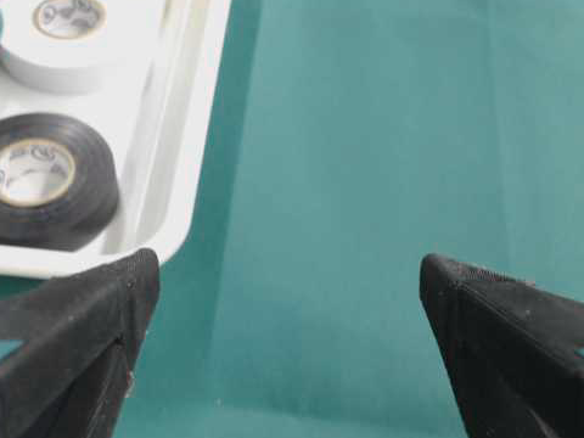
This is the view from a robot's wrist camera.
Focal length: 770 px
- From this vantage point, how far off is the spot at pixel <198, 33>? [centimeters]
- 39.0 cm.
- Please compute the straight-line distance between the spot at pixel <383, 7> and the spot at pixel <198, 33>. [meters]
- 0.120 m.
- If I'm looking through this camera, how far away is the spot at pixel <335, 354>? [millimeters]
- 313 mm.
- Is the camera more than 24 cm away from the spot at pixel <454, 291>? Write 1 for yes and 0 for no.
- 0
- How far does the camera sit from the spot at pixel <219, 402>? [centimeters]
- 29.6 cm.
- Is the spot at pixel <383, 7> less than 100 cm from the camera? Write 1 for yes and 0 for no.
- 1
